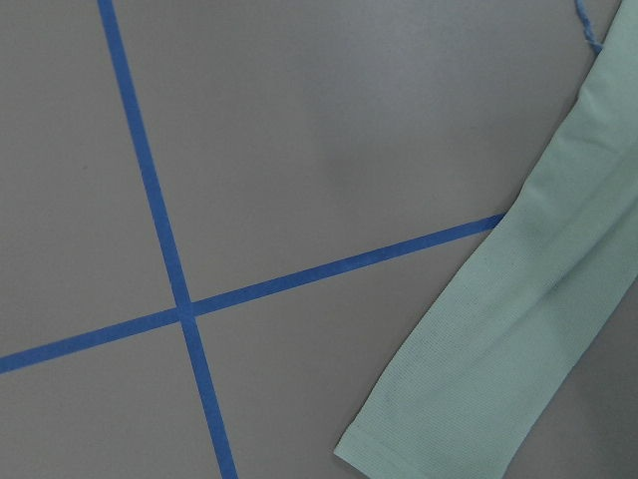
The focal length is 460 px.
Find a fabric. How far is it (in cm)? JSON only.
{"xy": [453, 406], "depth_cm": 34.3}
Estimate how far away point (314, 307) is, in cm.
33.5
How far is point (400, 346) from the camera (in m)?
0.346
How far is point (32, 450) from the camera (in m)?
0.286
